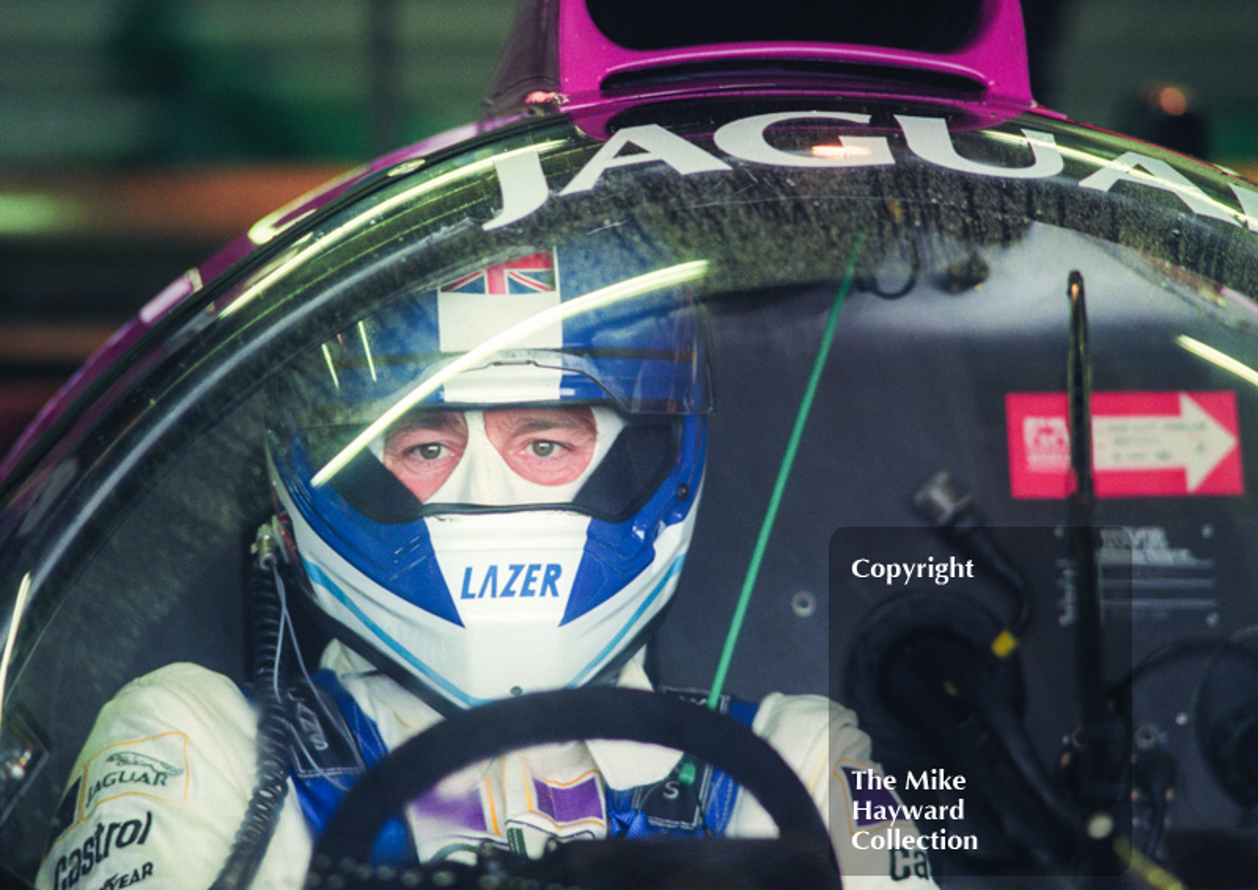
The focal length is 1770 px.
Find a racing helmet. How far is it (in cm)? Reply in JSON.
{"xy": [497, 472], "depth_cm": 103.6}
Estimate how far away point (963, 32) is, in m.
1.05
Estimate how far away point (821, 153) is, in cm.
94.9
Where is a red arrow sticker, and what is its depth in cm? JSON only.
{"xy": [1128, 444], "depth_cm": 128.5}
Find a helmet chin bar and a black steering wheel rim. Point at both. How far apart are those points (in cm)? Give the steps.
Helmet chin bar: at (426, 689), depth ~ 102.6 cm
Black steering wheel rim: at (570, 725), depth ~ 90.4 cm
Gap in the image plane ~ 8.7 cm
Depth gap = 102.6 - 90.4 = 12.2 cm
Distance = sqrt(gap in the image plane**2 + depth gap**2) = sqrt(8.7**2 + 12.2**2) = 15.0 cm
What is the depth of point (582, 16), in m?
1.04
